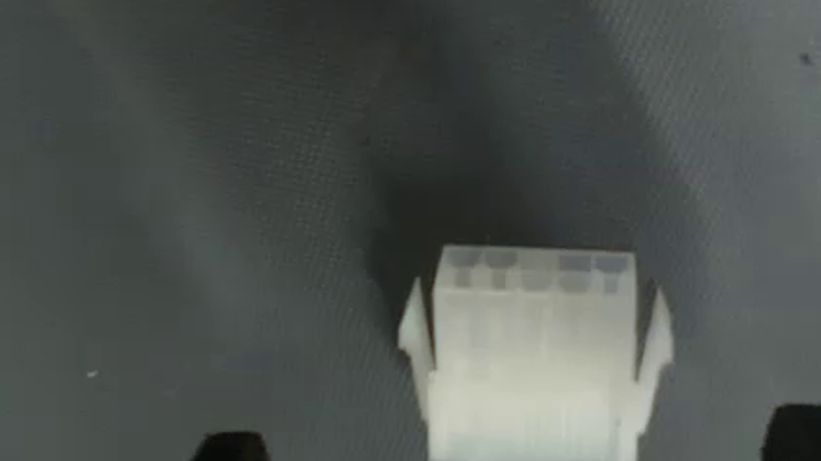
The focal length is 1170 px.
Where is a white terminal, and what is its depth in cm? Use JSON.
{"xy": [529, 376], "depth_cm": 13.3}
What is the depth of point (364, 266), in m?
0.143
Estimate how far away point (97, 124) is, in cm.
13.7
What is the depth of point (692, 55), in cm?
12.6
